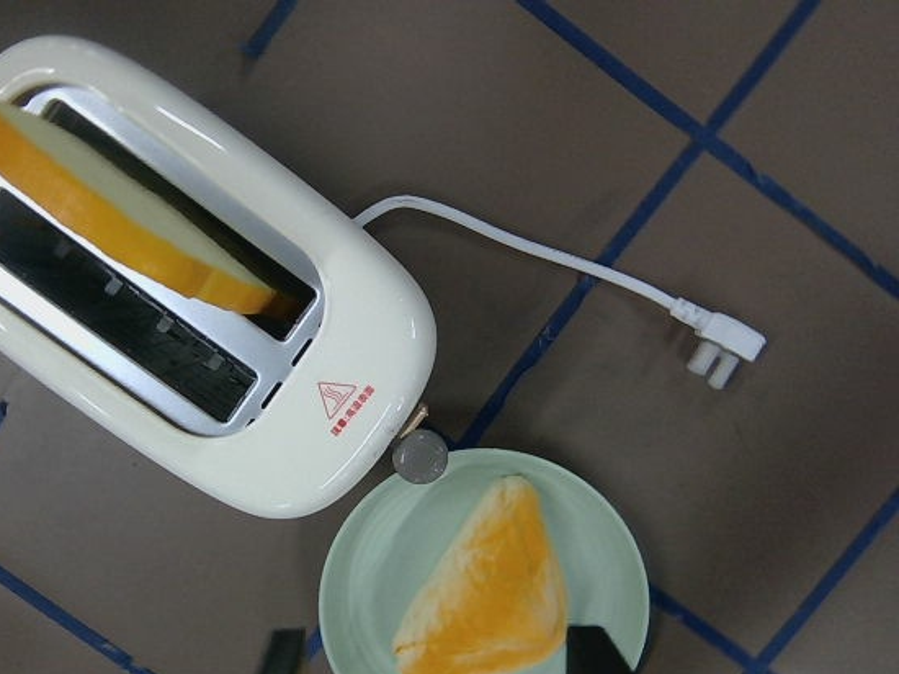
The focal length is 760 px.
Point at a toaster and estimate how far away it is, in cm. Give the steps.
Location: (265, 409)
Edges: (75, 405), (262, 151)
Apparent size = √((262 − 75)² + (405 − 151)²) = 315 px
True size ≈ 13.0 cm
Depth = focal length × true size / apparent size = 760 × 13.0 / 315 = 31.4 cm
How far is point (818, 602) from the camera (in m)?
0.478
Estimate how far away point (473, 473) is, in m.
0.462
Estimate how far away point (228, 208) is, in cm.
30.4
